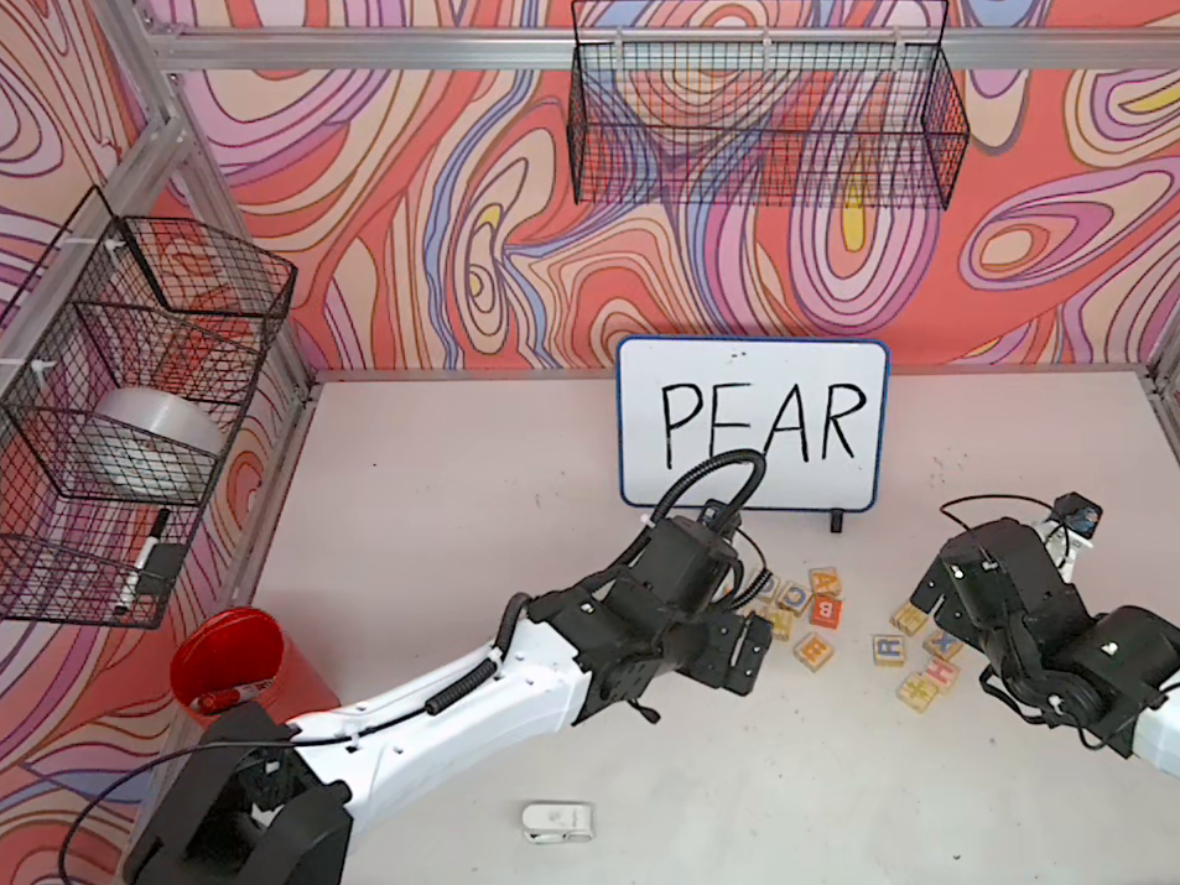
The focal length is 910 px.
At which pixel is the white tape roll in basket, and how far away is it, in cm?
(176, 444), 71.4 cm
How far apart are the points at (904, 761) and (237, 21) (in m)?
0.99
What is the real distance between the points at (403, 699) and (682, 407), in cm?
57.1
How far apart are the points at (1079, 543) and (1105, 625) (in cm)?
12.6
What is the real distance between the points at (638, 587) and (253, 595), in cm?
58.6
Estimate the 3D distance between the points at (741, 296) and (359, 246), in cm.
47.7
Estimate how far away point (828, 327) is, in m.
1.22
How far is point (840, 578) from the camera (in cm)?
101.5
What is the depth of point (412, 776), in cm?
47.7
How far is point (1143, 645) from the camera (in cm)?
56.6
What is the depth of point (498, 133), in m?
1.00
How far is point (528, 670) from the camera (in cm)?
55.7
